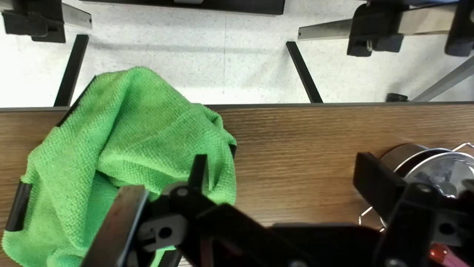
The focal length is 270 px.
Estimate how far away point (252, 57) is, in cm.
92.0
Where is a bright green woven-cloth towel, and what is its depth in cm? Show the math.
Pixel: (134, 134)
Opposite edges: (30, 193), (220, 117)
Span in the image = √((220 − 30)² + (193 − 117)²) = 205 px
Physical span ≈ 16.1 cm
Distance = focal length × physical span ÷ span in the image = 270 × 16.1 ÷ 205 = 21.2 cm
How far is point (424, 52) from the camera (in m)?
1.031
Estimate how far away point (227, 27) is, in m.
0.877
